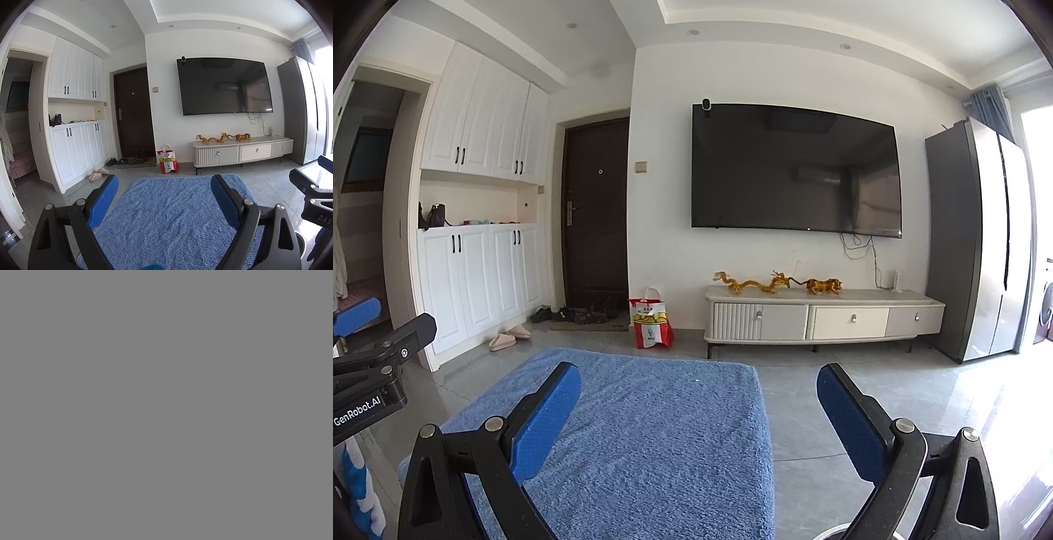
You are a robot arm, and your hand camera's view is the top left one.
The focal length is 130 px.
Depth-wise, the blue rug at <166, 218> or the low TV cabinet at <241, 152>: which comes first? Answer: the blue rug
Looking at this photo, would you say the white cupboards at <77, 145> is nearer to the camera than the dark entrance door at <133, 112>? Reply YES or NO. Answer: YES
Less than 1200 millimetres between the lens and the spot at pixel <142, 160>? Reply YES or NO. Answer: NO
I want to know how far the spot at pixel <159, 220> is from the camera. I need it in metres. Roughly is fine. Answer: 0.38 metres
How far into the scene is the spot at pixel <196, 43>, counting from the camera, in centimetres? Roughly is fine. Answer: 160 centimetres
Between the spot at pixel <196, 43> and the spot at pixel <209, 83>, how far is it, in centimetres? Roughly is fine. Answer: 77 centimetres
